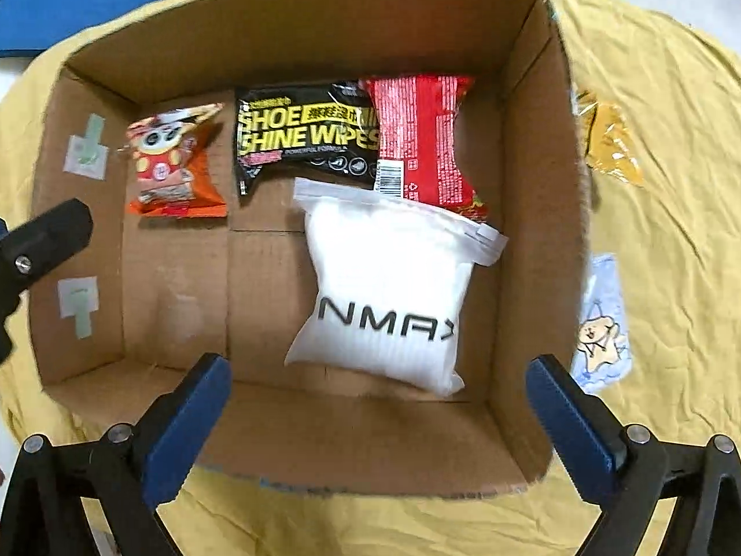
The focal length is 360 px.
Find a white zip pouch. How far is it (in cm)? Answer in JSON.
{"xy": [392, 290], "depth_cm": 18.6}
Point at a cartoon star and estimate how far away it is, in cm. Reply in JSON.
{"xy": [603, 325], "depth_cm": 21.7}
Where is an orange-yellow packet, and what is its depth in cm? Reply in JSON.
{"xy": [608, 140], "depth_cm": 20.2}
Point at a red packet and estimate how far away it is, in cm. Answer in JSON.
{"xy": [427, 140], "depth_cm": 20.7}
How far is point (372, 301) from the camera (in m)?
0.186
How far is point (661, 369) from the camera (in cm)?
22.8
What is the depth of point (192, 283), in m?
0.258
